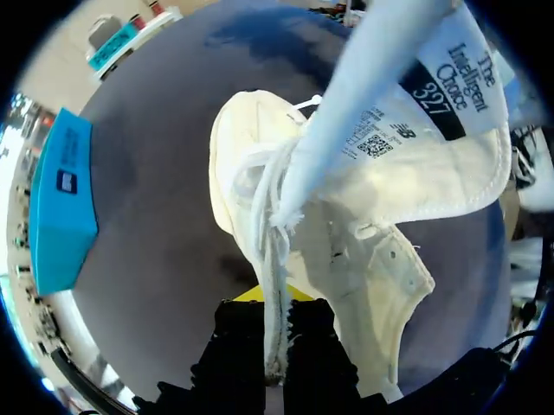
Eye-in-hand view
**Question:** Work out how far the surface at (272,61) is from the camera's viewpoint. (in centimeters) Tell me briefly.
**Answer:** Approximately 21.2 cm.

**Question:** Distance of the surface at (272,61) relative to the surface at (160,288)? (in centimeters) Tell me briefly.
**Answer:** My estimate is 36.3 cm.

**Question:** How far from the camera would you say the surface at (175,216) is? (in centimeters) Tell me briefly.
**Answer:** Approximately 19.8 cm.

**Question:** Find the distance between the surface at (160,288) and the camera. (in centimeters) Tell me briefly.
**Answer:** 19.0 cm from the camera.

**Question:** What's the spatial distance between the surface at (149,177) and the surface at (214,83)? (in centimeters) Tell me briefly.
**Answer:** Roughly 17.1 cm.

